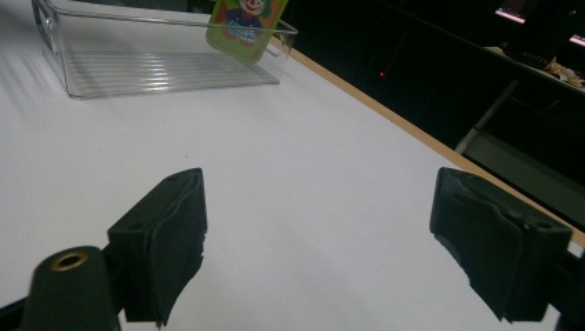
Estimate depth: pixel (244,141). Use cm.

approximately 29.1 cm

How far off is pixel (458,95) from whoever took this picture in cm?

approximately 153.2 cm

How far back from the lens is pixel (453,188) in cm?

approximately 8.6 cm

distance camera pixel (455,82)
Use cm.

approximately 152.7 cm

which one closer to camera, pixel (260,231) or pixel (370,88)?

pixel (260,231)

